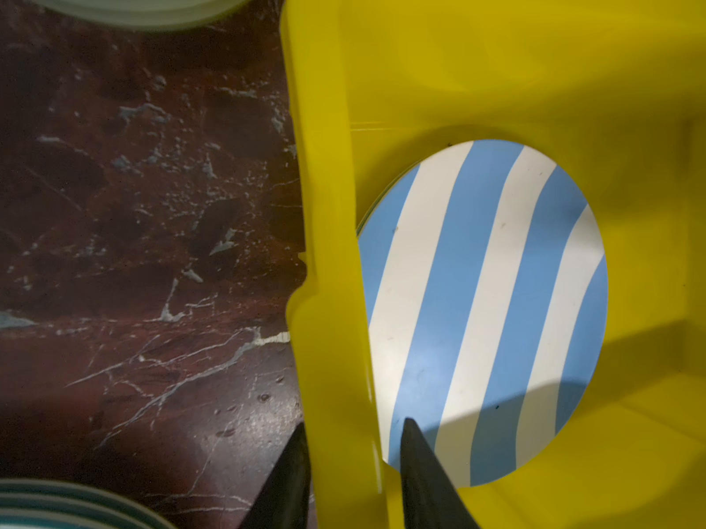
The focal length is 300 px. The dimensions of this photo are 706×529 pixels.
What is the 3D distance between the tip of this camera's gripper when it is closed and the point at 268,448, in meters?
0.10

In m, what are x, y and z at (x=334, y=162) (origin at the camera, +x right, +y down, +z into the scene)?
(-0.005, -0.025, 0.078)

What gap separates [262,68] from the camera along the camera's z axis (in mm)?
155

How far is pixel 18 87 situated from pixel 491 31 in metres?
0.19

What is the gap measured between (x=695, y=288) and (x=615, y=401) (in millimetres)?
113

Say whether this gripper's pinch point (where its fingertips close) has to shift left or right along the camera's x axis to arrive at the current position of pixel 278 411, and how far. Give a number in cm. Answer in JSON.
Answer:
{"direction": "left", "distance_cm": 4.3}

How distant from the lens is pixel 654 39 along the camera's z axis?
121 mm

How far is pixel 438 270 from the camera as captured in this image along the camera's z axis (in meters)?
0.18

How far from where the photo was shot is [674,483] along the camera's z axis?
6.91 inches

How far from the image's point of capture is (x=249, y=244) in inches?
6.31

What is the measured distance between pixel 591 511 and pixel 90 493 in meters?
0.25

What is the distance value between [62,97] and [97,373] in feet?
0.39

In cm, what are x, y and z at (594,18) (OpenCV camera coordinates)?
(8.6, -8.2, 10.4)

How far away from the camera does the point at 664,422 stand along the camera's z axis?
21.5cm

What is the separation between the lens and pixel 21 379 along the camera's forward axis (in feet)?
0.45

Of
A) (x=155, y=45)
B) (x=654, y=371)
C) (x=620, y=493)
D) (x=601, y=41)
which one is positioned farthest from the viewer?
(x=654, y=371)

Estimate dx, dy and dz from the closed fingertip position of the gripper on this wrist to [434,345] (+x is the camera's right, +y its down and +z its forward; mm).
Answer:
(50, -4, 88)

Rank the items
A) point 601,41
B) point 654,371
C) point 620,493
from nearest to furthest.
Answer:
1. point 601,41
2. point 620,493
3. point 654,371

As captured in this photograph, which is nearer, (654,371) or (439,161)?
(439,161)

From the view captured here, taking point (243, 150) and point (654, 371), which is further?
point (654, 371)

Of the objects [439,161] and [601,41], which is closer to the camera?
[601,41]

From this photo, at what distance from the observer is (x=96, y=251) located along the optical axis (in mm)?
141

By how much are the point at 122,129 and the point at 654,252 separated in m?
0.37

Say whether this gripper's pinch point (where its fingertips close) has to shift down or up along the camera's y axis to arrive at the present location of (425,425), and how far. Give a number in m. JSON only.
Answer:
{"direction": "down", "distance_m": 0.042}

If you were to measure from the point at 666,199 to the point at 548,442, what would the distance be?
20.5 centimetres

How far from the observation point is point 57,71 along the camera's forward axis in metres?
0.13

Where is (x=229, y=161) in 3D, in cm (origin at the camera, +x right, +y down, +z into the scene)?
(-6.3, -5.0, 15.4)
